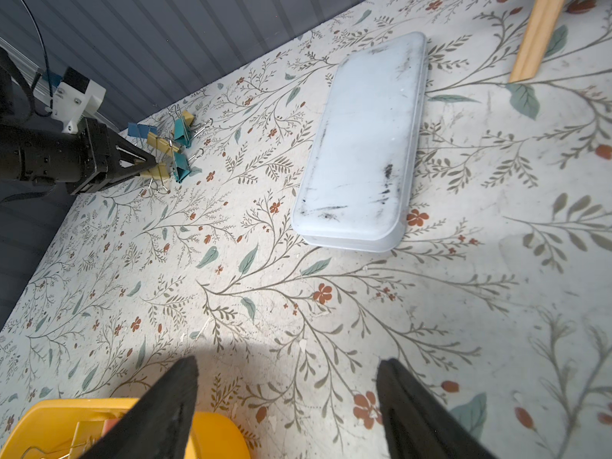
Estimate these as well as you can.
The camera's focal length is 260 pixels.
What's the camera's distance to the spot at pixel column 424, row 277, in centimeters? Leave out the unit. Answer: 18.1
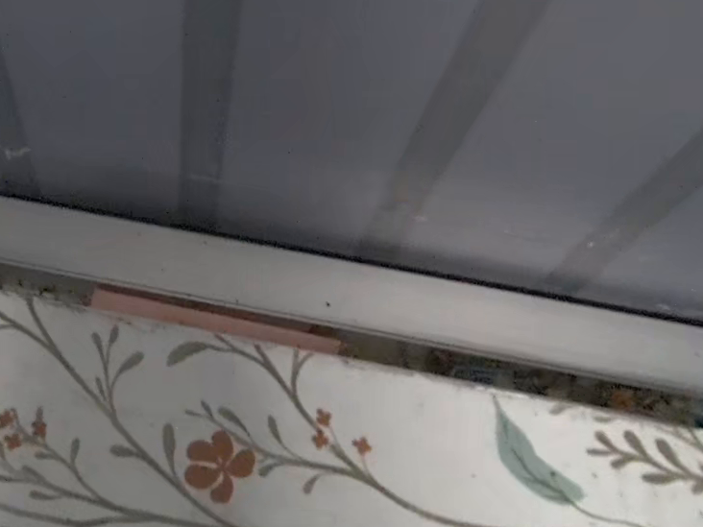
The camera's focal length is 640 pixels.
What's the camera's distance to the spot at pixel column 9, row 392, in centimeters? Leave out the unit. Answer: 14.2
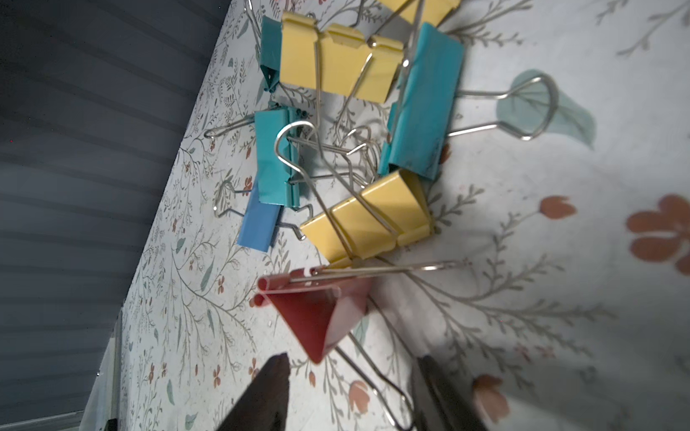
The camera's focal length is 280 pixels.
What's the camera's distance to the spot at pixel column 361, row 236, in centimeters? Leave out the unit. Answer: 10.8
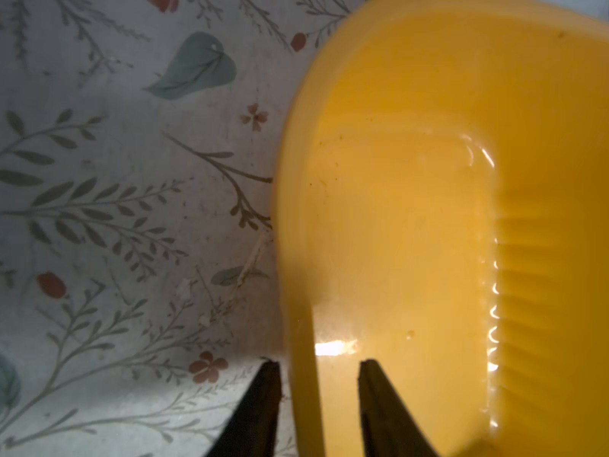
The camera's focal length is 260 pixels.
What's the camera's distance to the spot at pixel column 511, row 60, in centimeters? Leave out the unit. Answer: 8.7
